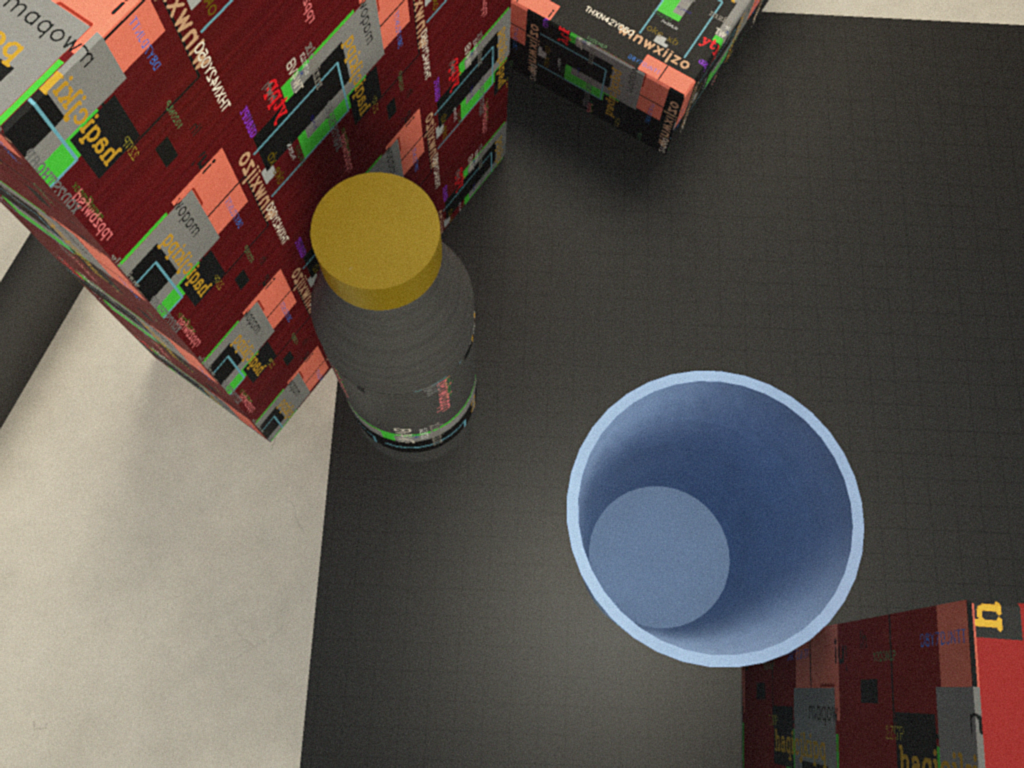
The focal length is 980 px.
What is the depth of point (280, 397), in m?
0.34
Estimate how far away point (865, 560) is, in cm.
35.3
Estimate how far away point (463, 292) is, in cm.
26.3
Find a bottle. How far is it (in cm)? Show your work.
Position in the image: (395, 315)
Endpoints: (324, 349), (470, 282)
Size in pixels = √((470 − 324)² + (349 − 282)²) = 161 px
Real size ≈ 4.3 cm
Distance = focal length × real size / size in pixels = 980 × 4.3 / 161 = 26.2 cm
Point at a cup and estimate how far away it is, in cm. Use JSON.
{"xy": [715, 519], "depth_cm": 35.2}
